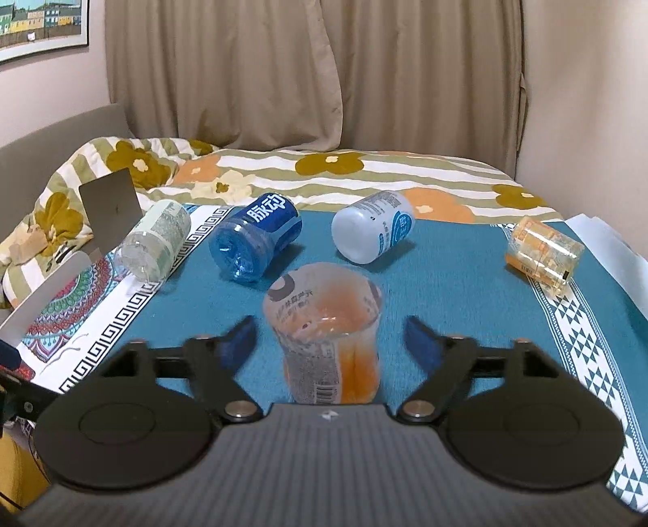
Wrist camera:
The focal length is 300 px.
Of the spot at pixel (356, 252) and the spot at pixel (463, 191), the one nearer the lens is the spot at pixel (356, 252).
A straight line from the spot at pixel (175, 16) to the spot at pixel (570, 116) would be 1858 mm long.
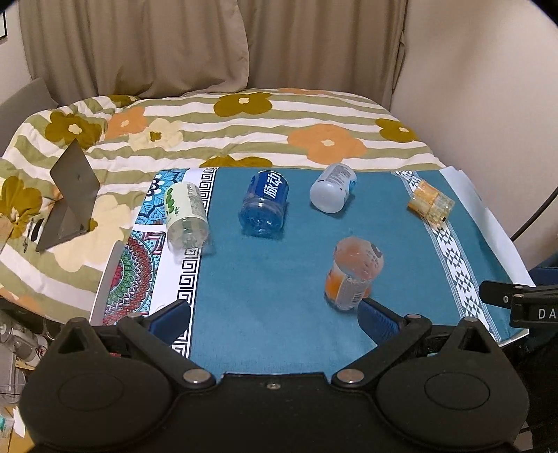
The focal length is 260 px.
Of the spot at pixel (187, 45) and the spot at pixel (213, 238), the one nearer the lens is the spot at pixel (213, 238).
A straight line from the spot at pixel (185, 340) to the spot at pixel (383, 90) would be 1628 mm long.
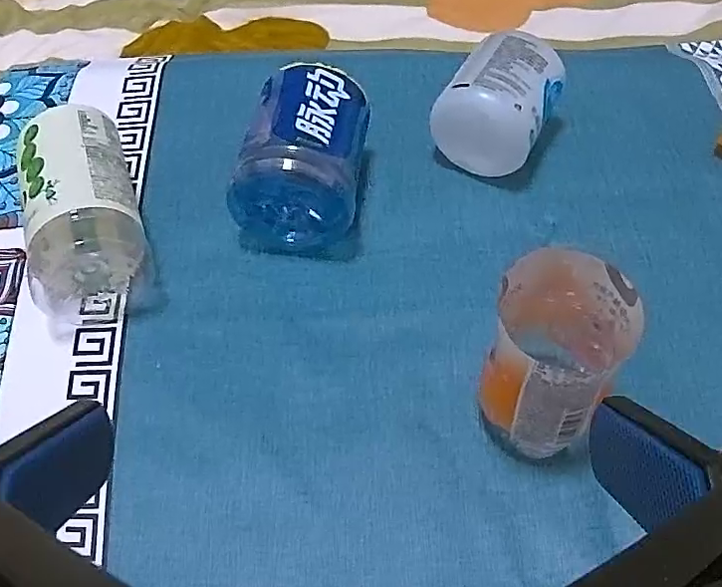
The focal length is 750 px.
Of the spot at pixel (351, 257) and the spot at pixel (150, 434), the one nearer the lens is the spot at pixel (150, 434).
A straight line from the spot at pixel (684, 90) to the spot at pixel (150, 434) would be 419 mm long.
